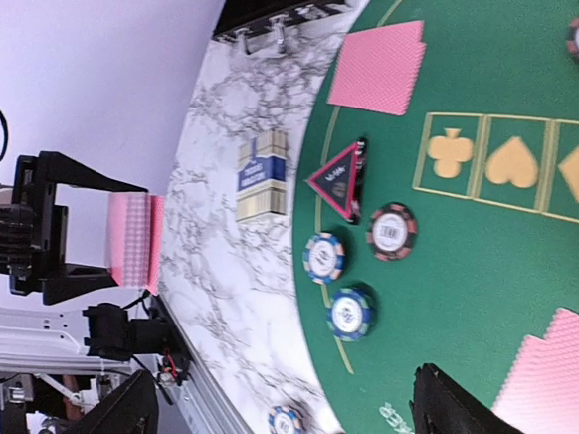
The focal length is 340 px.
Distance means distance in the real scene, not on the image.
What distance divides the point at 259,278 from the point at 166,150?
427 millimetres

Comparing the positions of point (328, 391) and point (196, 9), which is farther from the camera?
point (196, 9)

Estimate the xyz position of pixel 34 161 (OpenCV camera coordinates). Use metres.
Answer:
(-0.179, -0.039, 0.193)

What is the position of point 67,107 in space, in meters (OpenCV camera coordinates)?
(-0.412, -0.204, 0.522)

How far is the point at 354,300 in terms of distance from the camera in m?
0.240

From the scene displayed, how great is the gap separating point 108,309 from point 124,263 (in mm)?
344

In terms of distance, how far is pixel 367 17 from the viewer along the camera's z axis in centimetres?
27.8

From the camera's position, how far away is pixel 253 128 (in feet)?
1.350

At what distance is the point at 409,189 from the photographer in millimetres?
228

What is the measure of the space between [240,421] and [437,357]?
264 millimetres

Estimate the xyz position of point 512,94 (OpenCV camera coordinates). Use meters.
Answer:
(0.138, -0.076, 0.172)

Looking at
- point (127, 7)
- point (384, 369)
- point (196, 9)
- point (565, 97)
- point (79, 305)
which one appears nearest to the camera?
point (565, 97)

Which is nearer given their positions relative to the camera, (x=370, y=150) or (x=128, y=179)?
(x=370, y=150)

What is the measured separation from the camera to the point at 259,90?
1.360ft

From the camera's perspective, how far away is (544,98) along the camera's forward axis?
0.510 feet

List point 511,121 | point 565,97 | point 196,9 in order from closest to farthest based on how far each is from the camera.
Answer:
1. point 565,97
2. point 511,121
3. point 196,9

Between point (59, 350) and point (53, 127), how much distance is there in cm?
39.5

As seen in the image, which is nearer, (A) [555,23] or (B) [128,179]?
(A) [555,23]

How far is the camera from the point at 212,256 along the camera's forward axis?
0.450 m

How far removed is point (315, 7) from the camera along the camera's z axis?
0.991 feet

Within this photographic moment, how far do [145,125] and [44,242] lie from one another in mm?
475

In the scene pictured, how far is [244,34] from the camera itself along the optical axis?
0.427m

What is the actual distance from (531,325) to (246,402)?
1.005 ft
